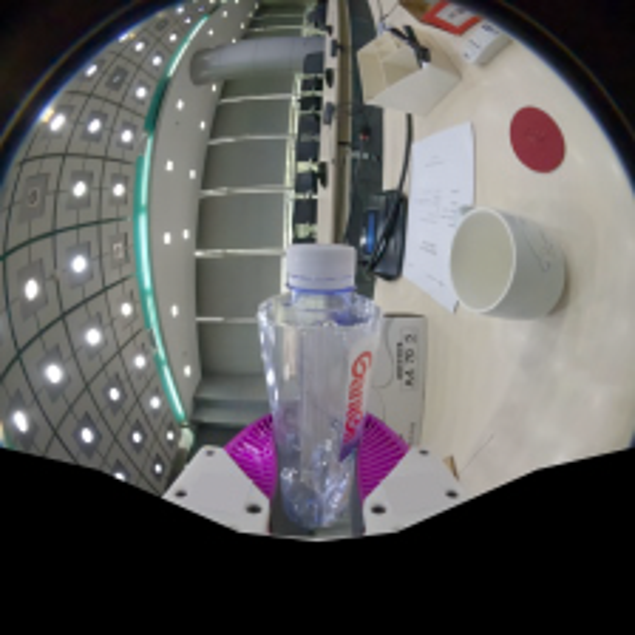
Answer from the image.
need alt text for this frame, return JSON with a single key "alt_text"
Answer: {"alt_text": "Fisheye wrist view, turned sideways, of a gripper with purple fingers holding a clear plastic bottle, with a white cup, papers and a red disc on a pale table."}
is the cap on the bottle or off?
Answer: The cap is on the bottle.
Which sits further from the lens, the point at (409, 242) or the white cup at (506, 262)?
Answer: It's the point at (409, 242).
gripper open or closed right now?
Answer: It's closed around a clear plastic bottle.
